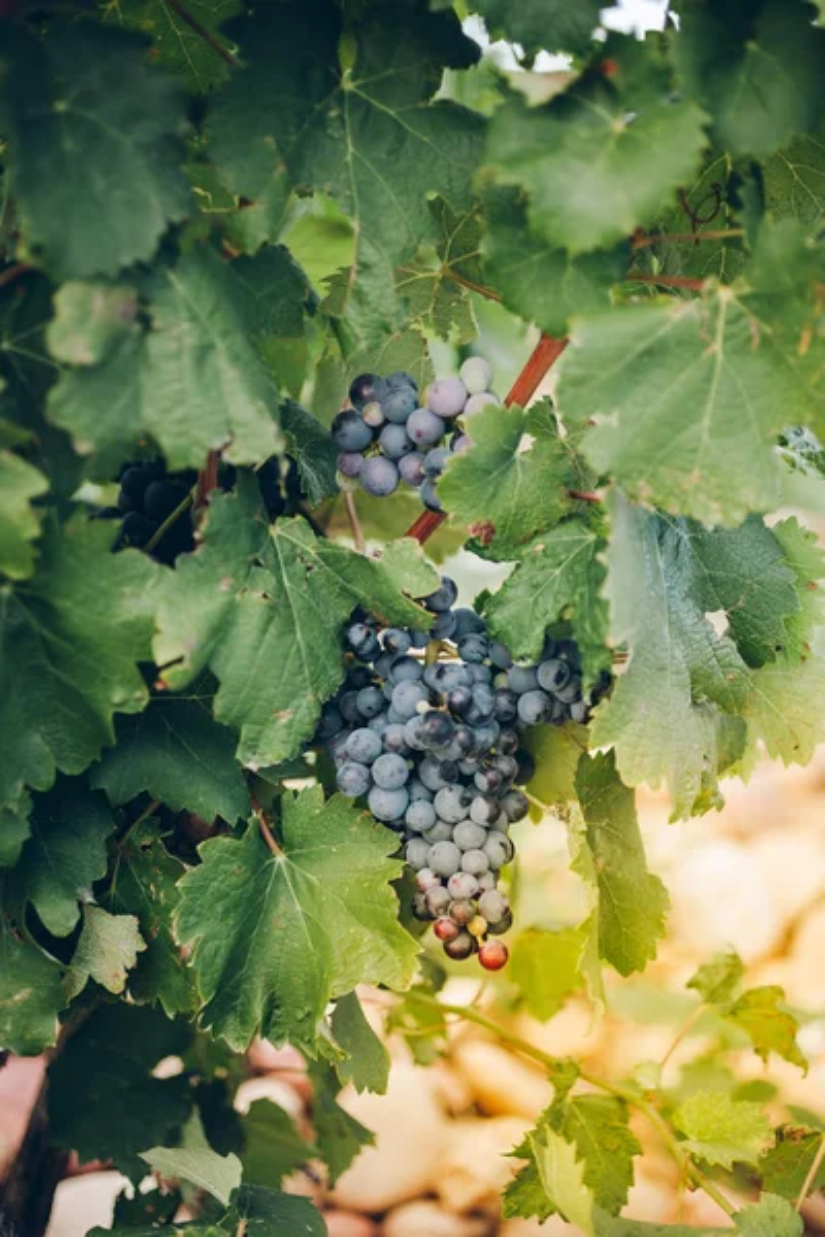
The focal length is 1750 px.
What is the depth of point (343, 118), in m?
0.710
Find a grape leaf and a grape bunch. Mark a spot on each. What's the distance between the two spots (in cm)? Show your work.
Grape leaf: at (687, 644), depth ~ 75.2 cm
Grape bunch: at (448, 755), depth ~ 76.5 cm
Gap across the image ~ 11.4 cm
Depth gap = 76.5 - 75.2 = 1.3 cm
Straight-line distance = sqrt(gap across the image**2 + depth gap**2) = sqrt(11.4**2 + 1.3**2) = 11.5 cm
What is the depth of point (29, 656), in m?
0.687
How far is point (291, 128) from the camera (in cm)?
69.8
